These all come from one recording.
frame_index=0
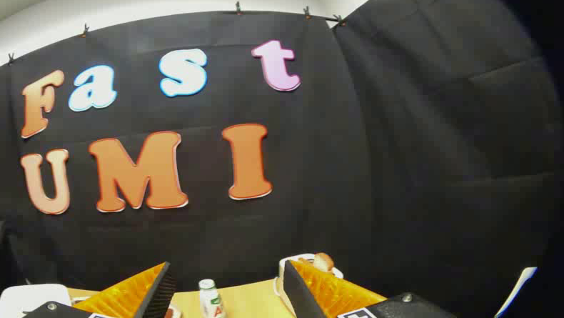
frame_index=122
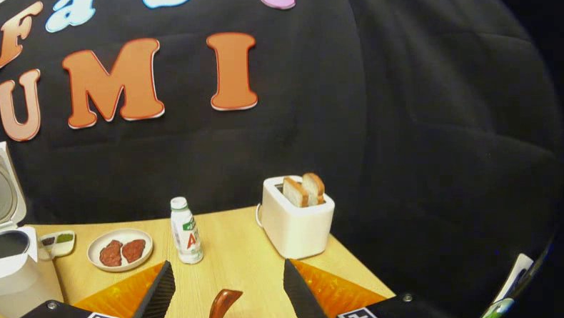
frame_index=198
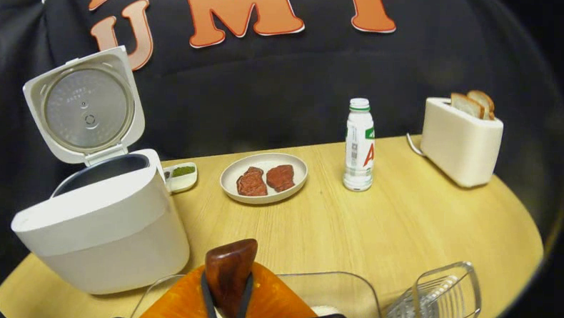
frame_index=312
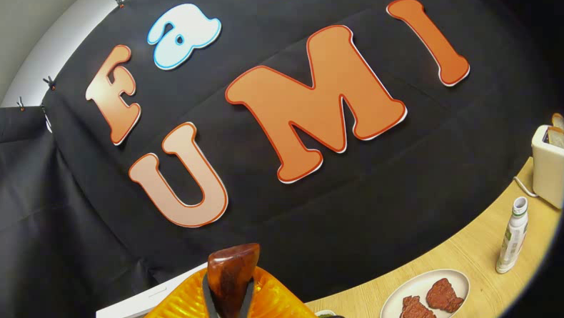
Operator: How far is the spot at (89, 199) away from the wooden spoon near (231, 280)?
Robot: Around 94.9 centimeters.
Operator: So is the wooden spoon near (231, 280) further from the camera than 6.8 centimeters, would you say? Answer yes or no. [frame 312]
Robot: yes
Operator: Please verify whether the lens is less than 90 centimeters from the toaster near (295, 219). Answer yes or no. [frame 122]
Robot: yes
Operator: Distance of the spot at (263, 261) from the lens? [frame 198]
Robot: Looks like 31.9 centimeters.
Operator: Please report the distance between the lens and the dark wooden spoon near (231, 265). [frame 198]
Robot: 10.0 centimeters.
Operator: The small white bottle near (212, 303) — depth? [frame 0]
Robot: Roughly 45.8 centimeters.
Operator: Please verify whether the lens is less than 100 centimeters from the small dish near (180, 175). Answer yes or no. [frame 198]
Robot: yes
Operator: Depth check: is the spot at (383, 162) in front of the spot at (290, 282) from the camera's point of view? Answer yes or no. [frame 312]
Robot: yes
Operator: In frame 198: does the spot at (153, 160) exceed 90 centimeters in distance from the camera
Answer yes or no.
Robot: no
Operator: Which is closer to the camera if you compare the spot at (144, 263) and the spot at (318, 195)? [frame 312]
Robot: The nearer one is the spot at (318, 195).
